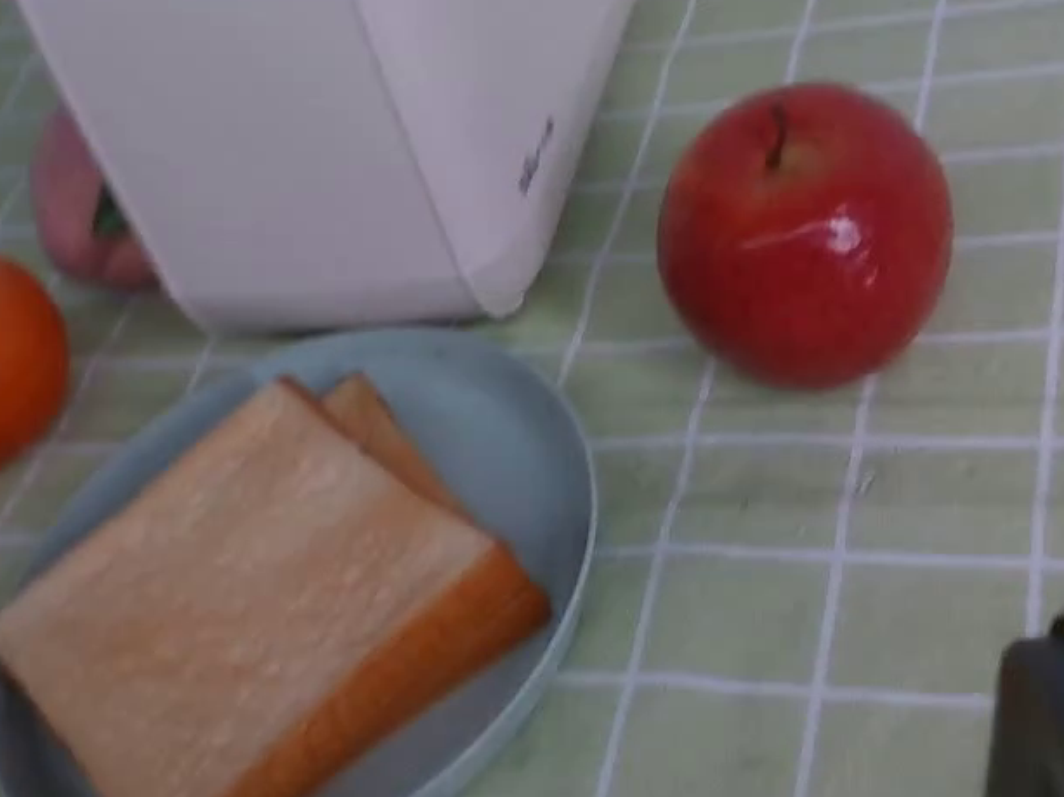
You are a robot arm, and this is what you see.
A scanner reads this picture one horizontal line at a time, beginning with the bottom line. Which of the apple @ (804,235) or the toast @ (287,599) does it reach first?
the toast
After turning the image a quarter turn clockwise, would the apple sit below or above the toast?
below
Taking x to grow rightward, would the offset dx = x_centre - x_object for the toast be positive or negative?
positive
